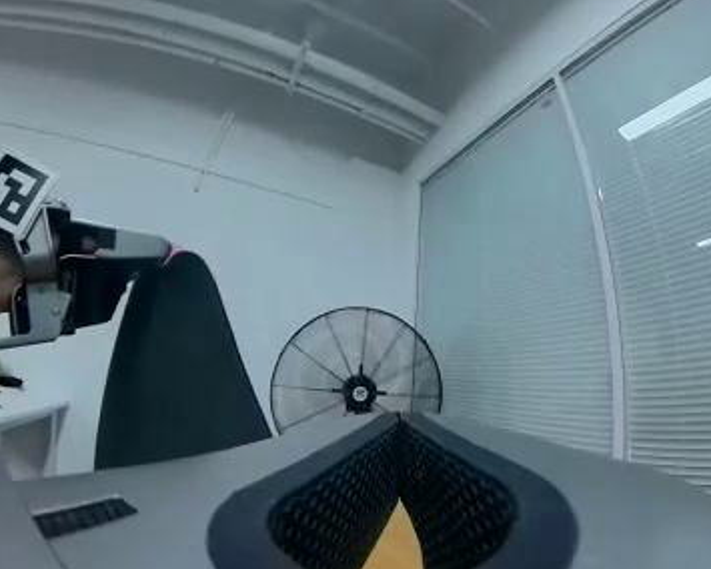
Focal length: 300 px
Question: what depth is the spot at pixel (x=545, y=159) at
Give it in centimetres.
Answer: 98.7

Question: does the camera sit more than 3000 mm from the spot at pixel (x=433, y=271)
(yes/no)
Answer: no

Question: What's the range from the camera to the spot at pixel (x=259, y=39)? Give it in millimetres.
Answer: 1328

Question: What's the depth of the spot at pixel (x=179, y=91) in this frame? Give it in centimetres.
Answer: 168.2

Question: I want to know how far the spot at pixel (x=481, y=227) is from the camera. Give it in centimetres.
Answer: 128.9

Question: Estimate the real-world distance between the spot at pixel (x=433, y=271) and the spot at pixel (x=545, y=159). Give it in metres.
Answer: 0.803

